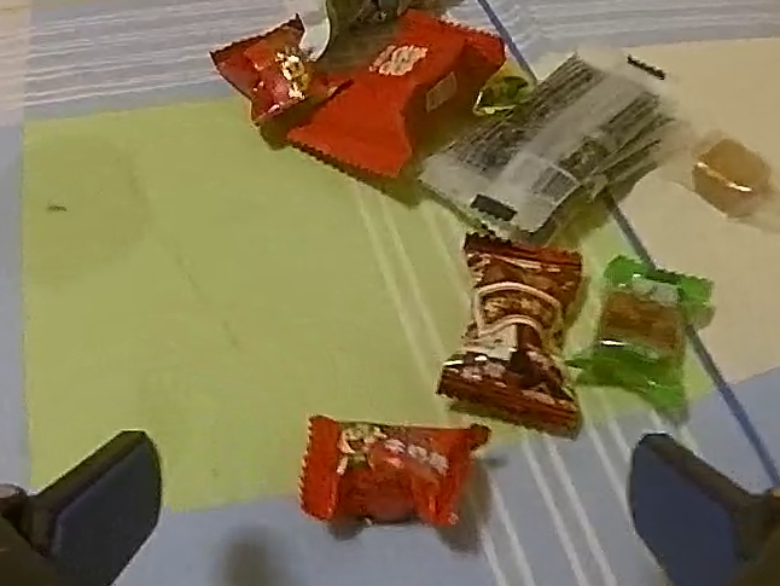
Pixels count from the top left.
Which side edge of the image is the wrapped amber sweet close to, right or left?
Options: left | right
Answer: right
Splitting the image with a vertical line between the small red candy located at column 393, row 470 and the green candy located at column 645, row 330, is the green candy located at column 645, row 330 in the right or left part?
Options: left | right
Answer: right
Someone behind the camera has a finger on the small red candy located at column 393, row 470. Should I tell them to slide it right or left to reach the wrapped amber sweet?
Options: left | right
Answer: right
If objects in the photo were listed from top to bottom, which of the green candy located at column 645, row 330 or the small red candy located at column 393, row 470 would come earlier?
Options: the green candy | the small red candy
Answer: the green candy
